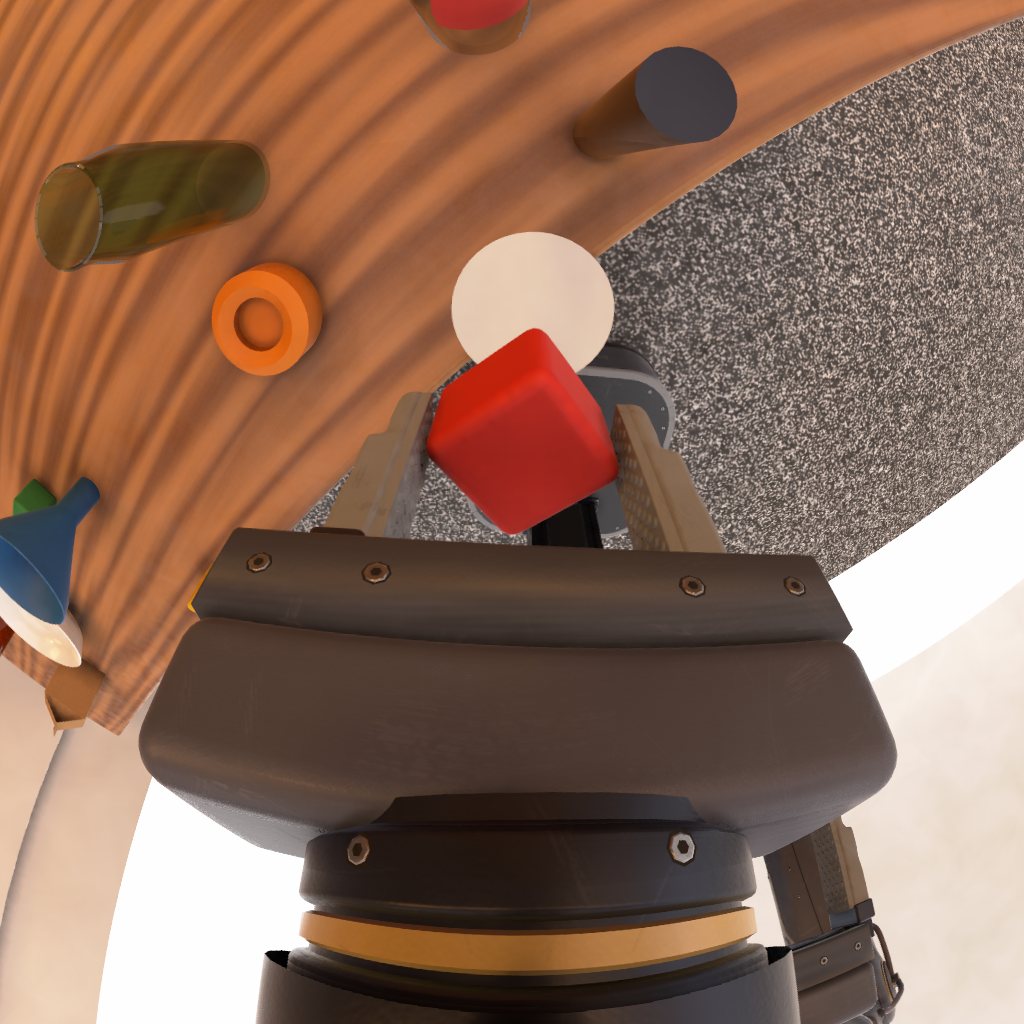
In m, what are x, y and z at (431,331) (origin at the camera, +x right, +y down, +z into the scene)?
(-0.050, -0.113, 0.283)

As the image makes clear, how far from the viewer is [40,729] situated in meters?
0.862

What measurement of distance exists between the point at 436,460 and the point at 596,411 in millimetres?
54

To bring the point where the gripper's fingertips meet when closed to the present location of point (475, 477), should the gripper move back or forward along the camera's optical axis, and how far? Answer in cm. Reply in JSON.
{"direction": "back", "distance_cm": 2.5}

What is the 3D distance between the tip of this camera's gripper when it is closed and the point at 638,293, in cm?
110.8

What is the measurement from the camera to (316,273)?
0.255 metres

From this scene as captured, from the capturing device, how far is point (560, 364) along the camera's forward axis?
13.7 cm

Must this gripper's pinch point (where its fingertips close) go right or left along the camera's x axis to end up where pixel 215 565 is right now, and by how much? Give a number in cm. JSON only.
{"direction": "left", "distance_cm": 5.4}

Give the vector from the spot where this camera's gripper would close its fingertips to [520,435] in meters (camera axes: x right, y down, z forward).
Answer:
(-0.001, 0.010, -0.034)

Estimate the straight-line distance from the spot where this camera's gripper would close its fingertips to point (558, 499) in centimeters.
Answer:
3.5

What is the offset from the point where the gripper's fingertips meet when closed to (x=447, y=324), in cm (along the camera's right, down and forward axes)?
(-4.4, -8.6, 12.0)

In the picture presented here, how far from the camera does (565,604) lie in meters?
0.070

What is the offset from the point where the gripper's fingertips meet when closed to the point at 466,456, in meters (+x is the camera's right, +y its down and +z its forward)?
(-0.016, 0.015, -0.030)

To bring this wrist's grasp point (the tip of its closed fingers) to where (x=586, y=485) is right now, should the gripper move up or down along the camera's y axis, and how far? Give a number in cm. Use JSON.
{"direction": "down", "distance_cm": 2.3}

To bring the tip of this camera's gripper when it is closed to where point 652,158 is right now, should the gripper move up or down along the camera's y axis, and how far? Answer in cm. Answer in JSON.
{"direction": "up", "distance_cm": 16.9}

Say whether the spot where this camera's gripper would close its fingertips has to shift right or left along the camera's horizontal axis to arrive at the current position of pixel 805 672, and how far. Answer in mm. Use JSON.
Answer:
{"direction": "right", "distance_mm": 40}

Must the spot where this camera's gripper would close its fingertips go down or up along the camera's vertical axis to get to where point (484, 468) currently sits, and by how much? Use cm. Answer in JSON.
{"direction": "down", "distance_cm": 1.8}

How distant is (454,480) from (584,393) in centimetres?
5.0

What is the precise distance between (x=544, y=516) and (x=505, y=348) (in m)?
0.054

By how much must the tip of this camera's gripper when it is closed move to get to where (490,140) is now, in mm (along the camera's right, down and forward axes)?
(-15, -173, 48)
